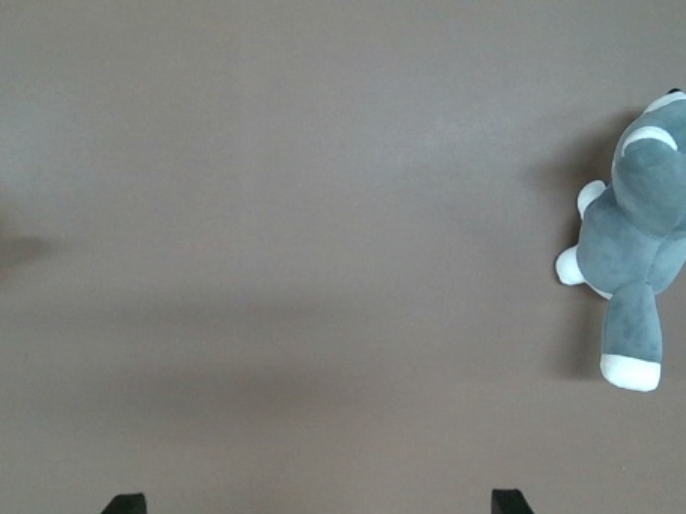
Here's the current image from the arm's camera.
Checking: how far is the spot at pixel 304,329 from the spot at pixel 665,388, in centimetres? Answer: 41 cm.
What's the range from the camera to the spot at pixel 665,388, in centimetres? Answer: 63 cm.
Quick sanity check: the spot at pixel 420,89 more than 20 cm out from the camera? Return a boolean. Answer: True
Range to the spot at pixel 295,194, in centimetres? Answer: 62 cm.
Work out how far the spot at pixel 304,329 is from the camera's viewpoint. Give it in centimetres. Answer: 64 cm.
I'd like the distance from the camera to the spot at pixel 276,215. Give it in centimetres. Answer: 63 cm.
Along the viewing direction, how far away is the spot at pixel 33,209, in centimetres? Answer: 64 cm.
